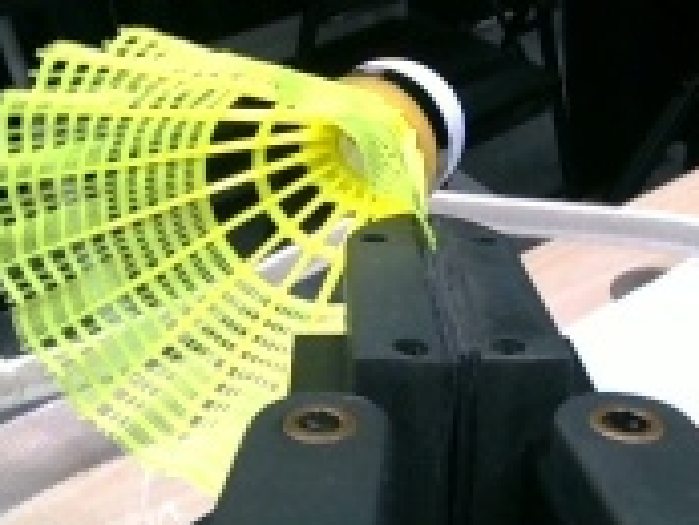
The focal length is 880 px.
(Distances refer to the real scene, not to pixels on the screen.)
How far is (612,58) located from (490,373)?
1572mm

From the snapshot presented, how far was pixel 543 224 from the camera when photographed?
0.789 ft

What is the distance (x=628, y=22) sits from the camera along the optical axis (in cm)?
151.1

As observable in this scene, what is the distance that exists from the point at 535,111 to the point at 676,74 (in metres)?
0.42

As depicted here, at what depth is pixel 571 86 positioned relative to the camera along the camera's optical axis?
5.157ft

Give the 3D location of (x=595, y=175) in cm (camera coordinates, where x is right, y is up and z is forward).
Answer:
(47.3, 16.6, 167.9)

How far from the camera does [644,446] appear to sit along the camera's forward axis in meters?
0.07

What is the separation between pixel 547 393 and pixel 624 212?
164 mm

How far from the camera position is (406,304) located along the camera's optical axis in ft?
0.32

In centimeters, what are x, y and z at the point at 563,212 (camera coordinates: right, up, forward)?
(5.8, 1.4, 23.8)

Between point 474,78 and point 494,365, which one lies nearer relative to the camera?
point 494,365

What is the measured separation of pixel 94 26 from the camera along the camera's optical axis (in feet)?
4.76

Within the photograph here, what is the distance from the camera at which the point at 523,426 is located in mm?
84

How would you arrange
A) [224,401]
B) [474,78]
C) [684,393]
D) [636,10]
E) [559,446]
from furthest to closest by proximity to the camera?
[636,10], [474,78], [684,393], [224,401], [559,446]

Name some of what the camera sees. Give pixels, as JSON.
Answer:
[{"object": "yellow shuttlecock", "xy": [191, 244]}]

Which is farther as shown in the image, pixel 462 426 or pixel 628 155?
pixel 628 155

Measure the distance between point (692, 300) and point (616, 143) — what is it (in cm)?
120.9

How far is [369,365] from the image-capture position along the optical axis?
85 mm
